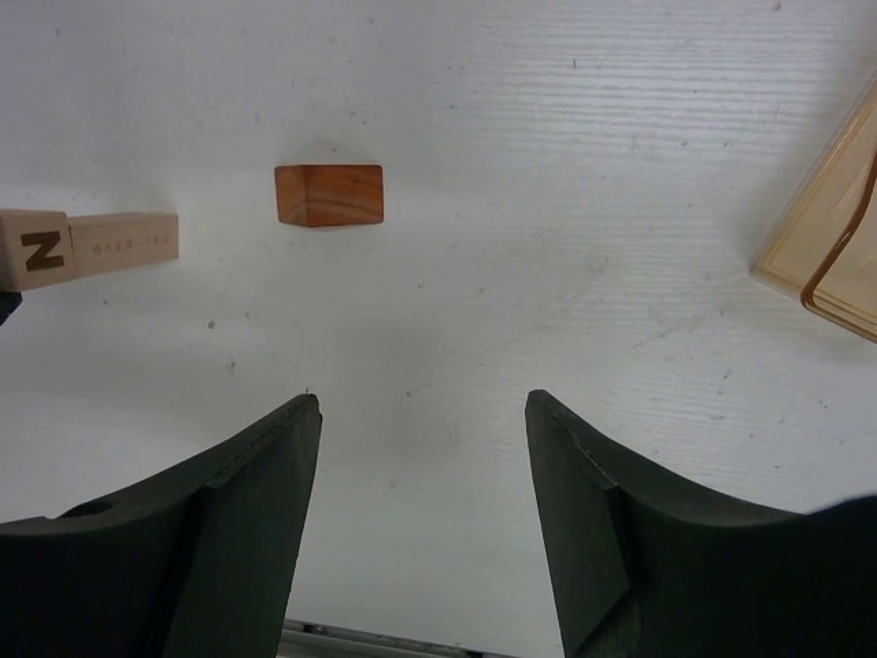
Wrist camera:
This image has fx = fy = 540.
Along where the gripper points, the separation between its tips and the small tan cube @ [37, 259] is 0.082 meters.
To line up with the small tan cube @ [37, 259], the gripper must shift left.
With respect to the fingers, the reddish-brown wooden block @ [318, 195] is located on the left.
Along the gripper's pointing direction, the reddish-brown wooden block @ [318, 195] lies ahead of the fingertips by 0.138 meters.
